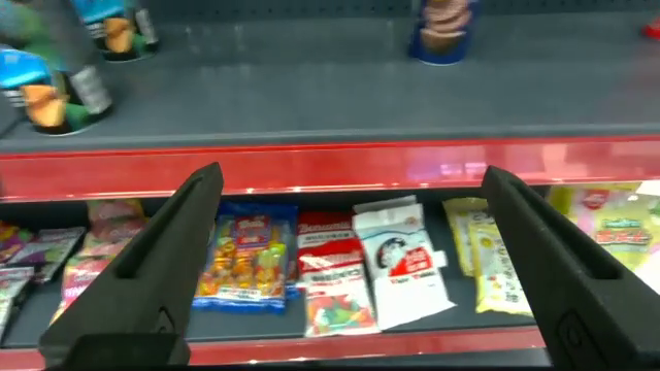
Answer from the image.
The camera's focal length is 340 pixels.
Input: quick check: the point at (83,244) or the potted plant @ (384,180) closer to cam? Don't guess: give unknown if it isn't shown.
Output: unknown
Input: Do you see a red-edged shelf anywhere? Yes or no?
Output: yes
Input: If I'm looking through this camera, how far away is the point at (426,299)?
Output: 60.3cm
Input: So how far away from us is the point at (210,144) in this picture?
Output: 27.7cm
